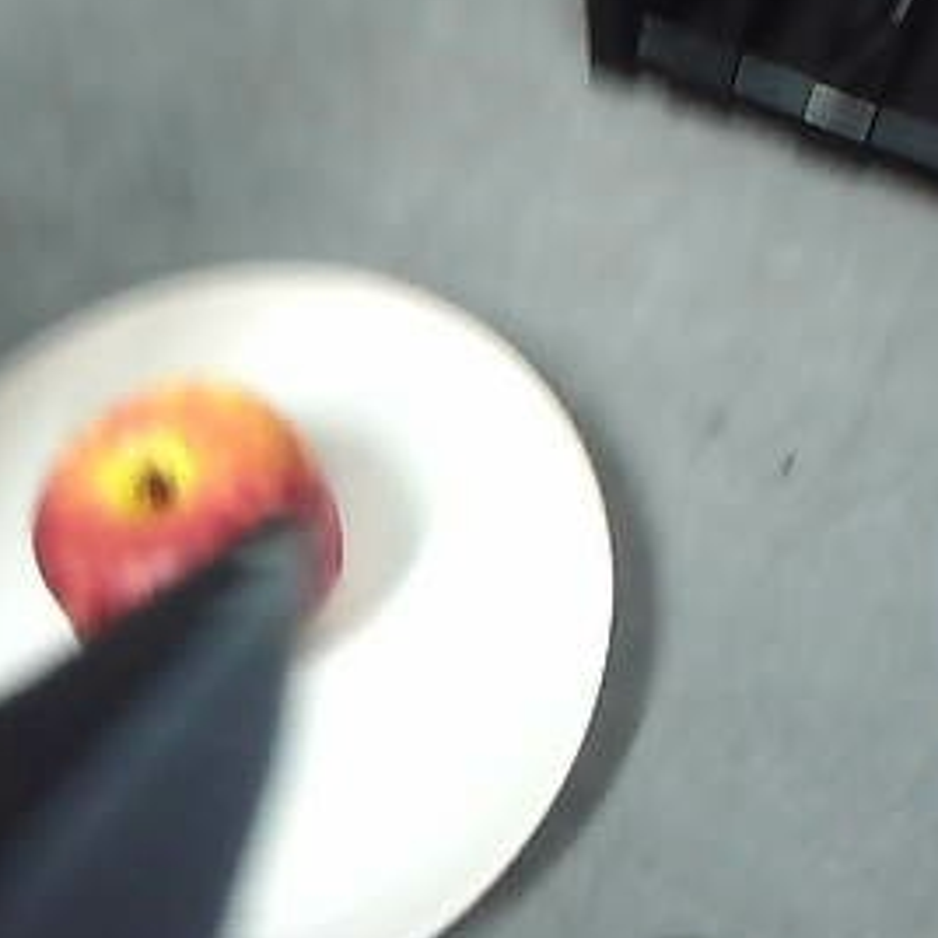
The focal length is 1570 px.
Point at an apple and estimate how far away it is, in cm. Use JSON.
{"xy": [183, 502], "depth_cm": 37.8}
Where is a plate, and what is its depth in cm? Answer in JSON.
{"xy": [477, 638], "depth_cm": 42.8}
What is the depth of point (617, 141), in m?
0.526
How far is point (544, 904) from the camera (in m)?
0.394
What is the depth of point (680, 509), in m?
0.453
